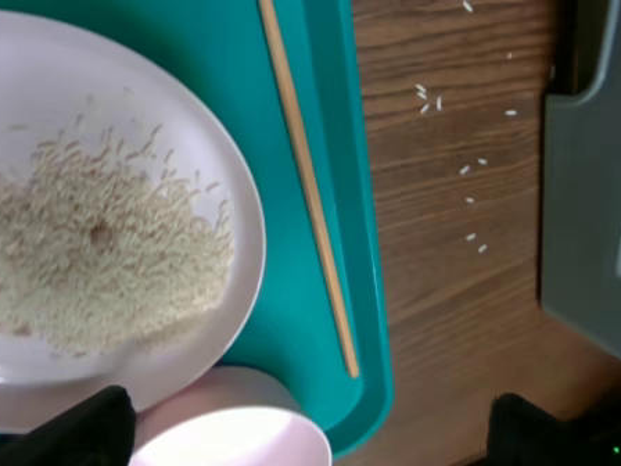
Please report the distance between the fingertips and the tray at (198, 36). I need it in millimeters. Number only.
156
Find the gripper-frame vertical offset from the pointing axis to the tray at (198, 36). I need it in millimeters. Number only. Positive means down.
-70
